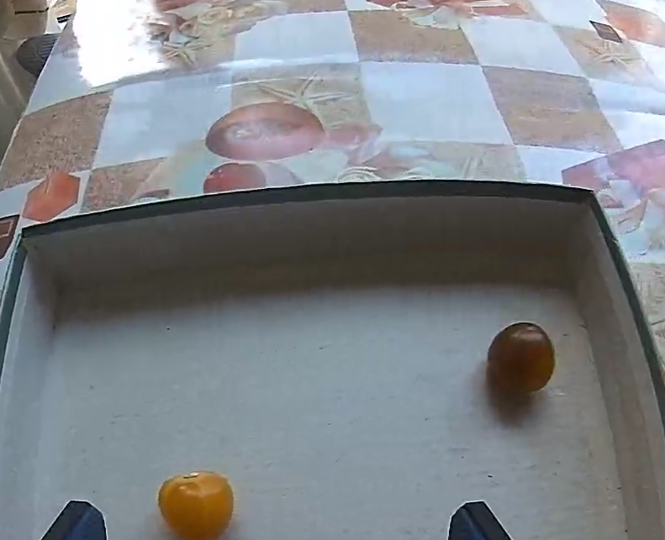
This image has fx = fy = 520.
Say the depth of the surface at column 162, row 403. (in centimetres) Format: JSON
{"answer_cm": 16.1}

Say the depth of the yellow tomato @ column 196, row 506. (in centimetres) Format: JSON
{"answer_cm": 12.5}

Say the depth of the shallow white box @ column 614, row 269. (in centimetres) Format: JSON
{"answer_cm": 16.0}

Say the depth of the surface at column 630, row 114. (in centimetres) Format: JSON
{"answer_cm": 25.2}

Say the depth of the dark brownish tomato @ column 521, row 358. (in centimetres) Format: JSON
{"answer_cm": 15.3}

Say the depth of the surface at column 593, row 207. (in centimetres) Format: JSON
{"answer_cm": 17.0}

